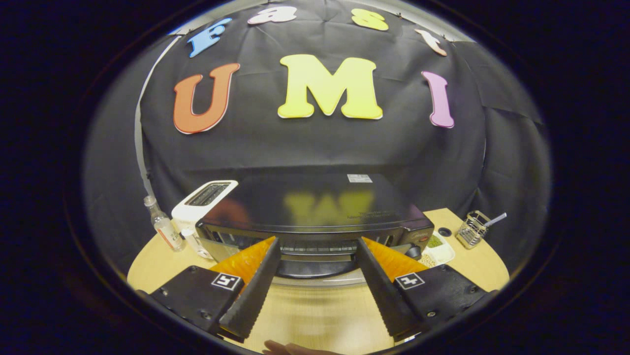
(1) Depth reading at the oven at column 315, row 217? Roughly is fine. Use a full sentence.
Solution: The estimated depth of the oven at column 315, row 217 from the camera is 197 mm.
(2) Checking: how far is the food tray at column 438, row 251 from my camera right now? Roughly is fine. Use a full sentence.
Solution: Relative to the camera, the food tray at column 438, row 251 sits at a depth of 288 mm.
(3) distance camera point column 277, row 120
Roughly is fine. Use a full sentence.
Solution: Point column 277, row 120 sits 458 mm from the camera.
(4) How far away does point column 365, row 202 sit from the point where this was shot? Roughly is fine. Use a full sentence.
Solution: From the lens, point column 365, row 202 is about 234 mm away.
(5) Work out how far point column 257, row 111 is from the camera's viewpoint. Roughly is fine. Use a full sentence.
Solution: From the lens, point column 257, row 111 is about 438 mm away.
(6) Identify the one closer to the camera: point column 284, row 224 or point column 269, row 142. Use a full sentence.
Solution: In this photo, of point column 284, row 224 and point column 269, row 142, the one closer to the camera is point column 284, row 224.
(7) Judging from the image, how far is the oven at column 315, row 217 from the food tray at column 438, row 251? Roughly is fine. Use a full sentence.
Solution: The real-world distance between the oven at column 315, row 217 and the food tray at column 438, row 251 is approximately 377 mm.
